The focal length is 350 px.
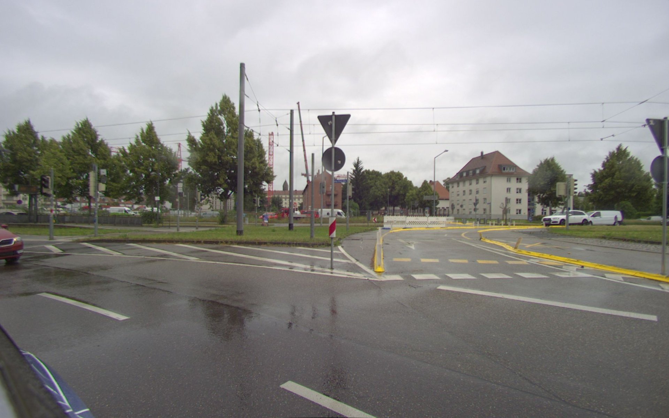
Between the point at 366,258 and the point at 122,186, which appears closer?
the point at 366,258

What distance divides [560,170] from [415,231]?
4836 cm

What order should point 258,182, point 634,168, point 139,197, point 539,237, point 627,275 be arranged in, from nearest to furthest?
1. point 627,275
2. point 539,237
3. point 258,182
4. point 139,197
5. point 634,168

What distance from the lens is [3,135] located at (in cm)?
4580

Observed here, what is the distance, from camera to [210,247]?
13.4 meters

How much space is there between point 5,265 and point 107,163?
41.4 meters

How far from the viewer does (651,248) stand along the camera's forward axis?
36.0 feet

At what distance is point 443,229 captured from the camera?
30783 mm

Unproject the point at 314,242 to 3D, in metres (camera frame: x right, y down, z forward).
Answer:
(-0.55, 1.27, 13.19)

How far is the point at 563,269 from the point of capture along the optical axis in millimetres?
7629

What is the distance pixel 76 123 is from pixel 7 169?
11.4 meters

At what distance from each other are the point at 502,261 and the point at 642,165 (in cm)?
6035

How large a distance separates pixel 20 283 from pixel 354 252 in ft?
26.8

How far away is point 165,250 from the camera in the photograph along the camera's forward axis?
39.9 ft

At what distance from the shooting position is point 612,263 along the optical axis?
310 inches

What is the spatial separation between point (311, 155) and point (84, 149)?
136 ft

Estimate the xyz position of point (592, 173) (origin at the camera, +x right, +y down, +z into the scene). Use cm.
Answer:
(4248, -542, 5612)

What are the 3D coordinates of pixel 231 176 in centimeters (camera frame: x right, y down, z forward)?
(-1132, -351, 4039)

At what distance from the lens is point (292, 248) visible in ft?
40.6

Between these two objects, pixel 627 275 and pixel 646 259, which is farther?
pixel 646 259

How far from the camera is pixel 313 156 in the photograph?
46.7 feet

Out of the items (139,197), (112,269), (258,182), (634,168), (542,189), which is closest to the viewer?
(112,269)
